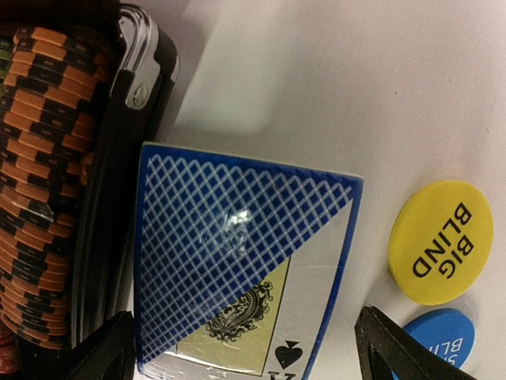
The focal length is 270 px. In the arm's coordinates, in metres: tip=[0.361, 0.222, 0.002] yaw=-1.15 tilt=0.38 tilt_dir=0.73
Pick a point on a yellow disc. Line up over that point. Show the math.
Yellow disc: pixel (439, 245)
Where the gripper would land: (245, 329)
Offset right in the image ≈ 0.074 m
Offset up in the image ≈ 0.031 m
Image right, in the arm's axes = (cos(yaw), sin(yaw)) = (cos(-1.15), sin(-1.15)) = (0.408, -0.913)
Image up, in the arm's axes = (-sin(yaw), cos(yaw)) = (0.913, 0.408)
Move = offset right × image right + offset up × image up = 0.074 × (0.408, -0.913) + 0.031 × (0.913, 0.408) = (0.058, -0.055) m
New position = tip + move = (0.361, 0.222) + (0.058, -0.055) = (0.419, 0.167) m
Length of the move = √(0.058² + (-0.055)²) = 0.080 m
Already lined up (within 0.02 m)? 0.080 ≥ 0.02, so no
